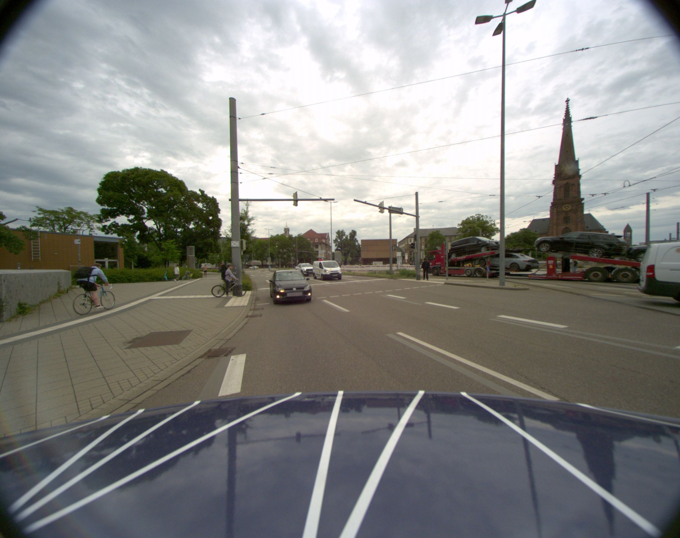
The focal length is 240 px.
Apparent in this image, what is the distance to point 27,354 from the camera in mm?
4669

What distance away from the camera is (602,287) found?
13.1 meters

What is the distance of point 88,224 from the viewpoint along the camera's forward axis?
63.4 m

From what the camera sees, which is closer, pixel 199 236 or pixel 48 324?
pixel 48 324

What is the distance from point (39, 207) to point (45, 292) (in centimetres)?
7374

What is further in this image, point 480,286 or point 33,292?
point 480,286

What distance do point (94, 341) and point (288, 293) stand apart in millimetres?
5699

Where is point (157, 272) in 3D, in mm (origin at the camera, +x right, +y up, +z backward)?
(-20022, -28, -26041)

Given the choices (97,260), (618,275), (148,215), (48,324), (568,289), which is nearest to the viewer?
(48,324)

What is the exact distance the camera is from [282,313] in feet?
29.4

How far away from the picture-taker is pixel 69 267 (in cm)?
2525

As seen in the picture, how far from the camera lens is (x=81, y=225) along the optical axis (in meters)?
57.3

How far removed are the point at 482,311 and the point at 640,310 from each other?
4292 millimetres

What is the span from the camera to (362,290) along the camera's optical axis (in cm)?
1524

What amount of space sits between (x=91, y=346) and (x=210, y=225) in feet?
151

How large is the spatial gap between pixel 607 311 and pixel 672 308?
138cm

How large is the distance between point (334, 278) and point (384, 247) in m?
39.4

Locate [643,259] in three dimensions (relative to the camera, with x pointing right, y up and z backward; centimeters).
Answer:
(892, 37, -704)

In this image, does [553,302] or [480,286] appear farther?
[480,286]

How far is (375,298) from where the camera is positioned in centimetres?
1182

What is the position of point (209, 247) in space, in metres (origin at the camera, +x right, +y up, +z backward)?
(-25.81, 4.76, -46.71)

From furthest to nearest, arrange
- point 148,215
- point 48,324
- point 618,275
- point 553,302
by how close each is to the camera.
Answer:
1. point 148,215
2. point 553,302
3. point 618,275
4. point 48,324

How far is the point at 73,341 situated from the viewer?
551 centimetres
